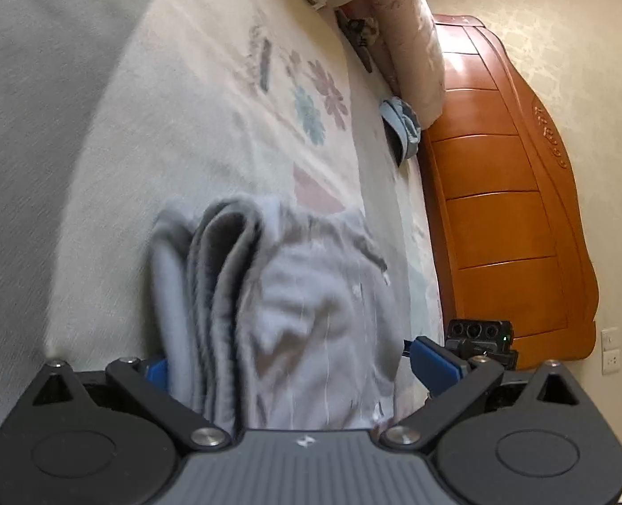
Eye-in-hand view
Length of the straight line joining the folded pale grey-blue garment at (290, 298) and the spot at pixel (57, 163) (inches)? Roughly 5.3in
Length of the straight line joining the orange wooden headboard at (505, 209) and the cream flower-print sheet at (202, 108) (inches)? Roughly 46.1in
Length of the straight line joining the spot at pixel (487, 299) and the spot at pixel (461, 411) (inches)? Roughly 42.6in
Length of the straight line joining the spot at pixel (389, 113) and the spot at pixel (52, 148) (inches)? Roughly 29.7in
